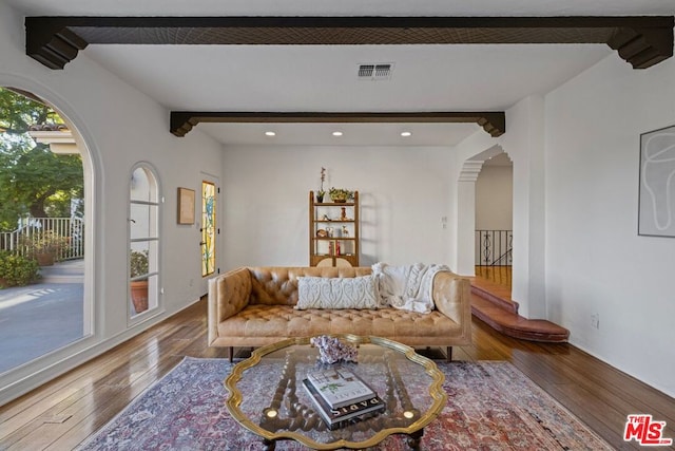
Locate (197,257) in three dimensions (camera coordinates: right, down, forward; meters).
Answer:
(-2.32, 0.53, 5.38)

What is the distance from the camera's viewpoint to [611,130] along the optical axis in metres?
3.00

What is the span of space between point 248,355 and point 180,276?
227cm

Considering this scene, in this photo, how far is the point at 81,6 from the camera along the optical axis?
231 centimetres

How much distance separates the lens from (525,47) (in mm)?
2826

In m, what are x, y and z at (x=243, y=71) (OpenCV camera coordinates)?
(-0.95, -1.56, 3.27)

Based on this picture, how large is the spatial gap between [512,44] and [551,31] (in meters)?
0.40

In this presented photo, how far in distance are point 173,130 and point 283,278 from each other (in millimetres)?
2735

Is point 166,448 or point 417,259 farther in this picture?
point 417,259

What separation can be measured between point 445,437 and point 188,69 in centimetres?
379

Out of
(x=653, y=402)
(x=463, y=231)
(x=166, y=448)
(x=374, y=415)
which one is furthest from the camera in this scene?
(x=463, y=231)

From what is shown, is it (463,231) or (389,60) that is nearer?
(389,60)

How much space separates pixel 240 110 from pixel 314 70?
64.9 inches

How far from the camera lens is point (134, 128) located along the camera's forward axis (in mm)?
3752

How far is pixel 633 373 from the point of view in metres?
2.75

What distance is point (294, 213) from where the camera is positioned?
6473mm

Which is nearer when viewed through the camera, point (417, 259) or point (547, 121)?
point (547, 121)

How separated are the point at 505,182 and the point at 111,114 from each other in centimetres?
838

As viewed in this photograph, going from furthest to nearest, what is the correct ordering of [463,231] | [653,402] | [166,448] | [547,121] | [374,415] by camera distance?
1. [463,231]
2. [547,121]
3. [653,402]
4. [166,448]
5. [374,415]

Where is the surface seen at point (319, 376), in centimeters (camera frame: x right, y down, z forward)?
(-10, 86, 184)

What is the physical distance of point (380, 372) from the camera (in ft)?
6.56

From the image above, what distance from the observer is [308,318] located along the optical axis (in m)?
3.00

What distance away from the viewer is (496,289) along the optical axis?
5.06 metres
